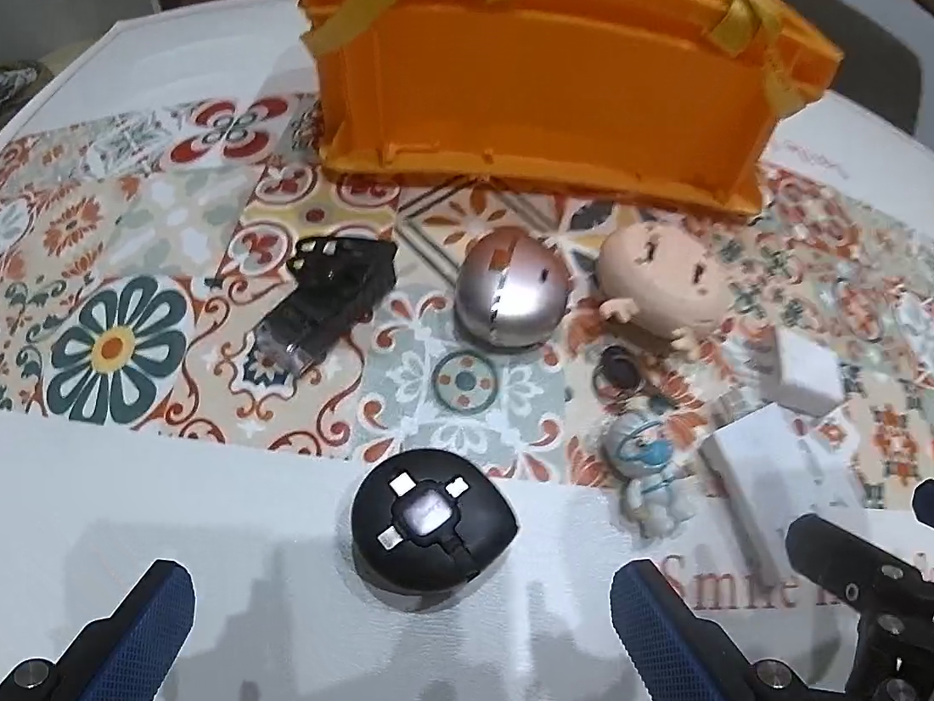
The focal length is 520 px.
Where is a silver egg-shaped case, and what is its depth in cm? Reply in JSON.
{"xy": [511, 297], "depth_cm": 21.8}
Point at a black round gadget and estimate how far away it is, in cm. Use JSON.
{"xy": [433, 525], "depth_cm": 17.9}
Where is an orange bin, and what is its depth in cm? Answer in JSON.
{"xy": [537, 88], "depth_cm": 23.0}
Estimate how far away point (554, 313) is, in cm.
22.2
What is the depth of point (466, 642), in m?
0.186
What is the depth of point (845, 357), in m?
0.237
